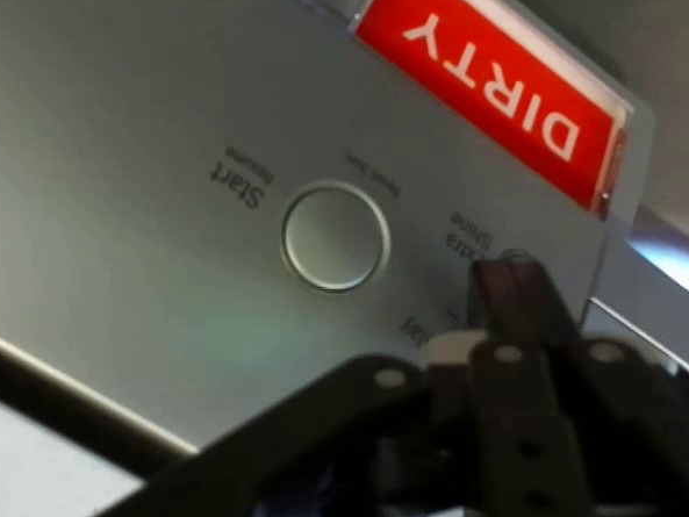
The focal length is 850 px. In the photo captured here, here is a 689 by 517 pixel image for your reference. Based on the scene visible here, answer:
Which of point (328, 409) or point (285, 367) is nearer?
point (328, 409)

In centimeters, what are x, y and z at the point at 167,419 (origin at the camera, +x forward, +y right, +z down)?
(14.9, -3.0, 2.8)

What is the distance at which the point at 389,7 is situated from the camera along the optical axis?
201 mm

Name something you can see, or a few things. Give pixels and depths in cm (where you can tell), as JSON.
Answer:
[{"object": "small round button", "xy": [516, 256]}, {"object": "round Start button", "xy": [334, 237], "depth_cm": 16.8}, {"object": "red DIRTY sign", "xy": [487, 73], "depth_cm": 21.0}]

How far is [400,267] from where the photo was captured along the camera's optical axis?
172 millimetres

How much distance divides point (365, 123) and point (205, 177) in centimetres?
3.8

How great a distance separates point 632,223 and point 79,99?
0.458ft

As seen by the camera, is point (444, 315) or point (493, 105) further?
point (493, 105)

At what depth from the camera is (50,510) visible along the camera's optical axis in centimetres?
13.8

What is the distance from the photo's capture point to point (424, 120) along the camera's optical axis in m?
0.185

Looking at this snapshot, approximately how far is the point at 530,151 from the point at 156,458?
0.116 m

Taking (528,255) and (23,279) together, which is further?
(528,255)

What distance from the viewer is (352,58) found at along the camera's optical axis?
183 mm

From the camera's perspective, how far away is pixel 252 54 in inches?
6.74

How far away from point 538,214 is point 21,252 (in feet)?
0.358

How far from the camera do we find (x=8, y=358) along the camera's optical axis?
5.62 inches

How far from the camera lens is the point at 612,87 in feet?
0.757

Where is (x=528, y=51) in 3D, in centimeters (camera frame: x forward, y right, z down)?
(22.1, 4.8, -5.5)
